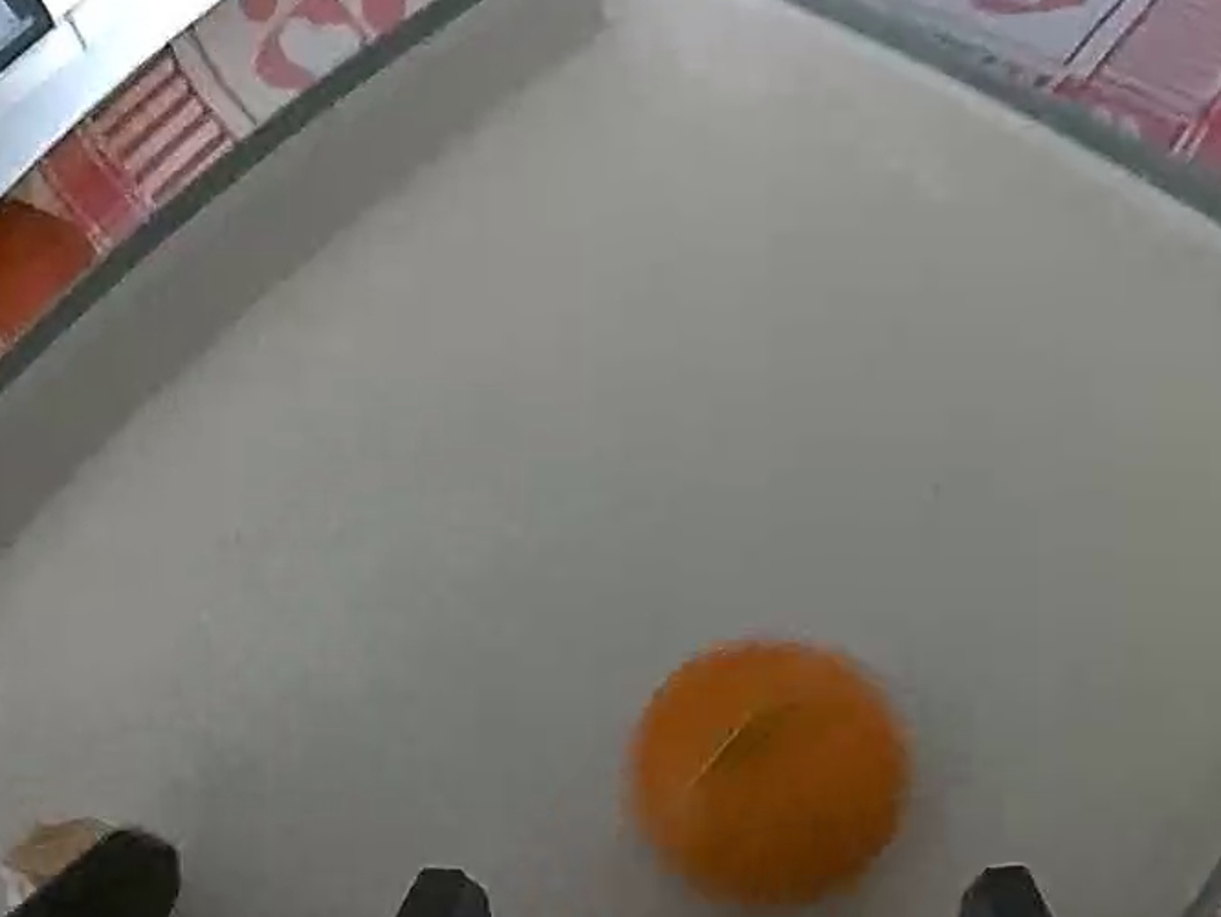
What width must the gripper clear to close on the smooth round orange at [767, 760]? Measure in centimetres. approximately 3.6 centimetres
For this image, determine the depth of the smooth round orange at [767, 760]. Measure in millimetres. approximately 141 millimetres
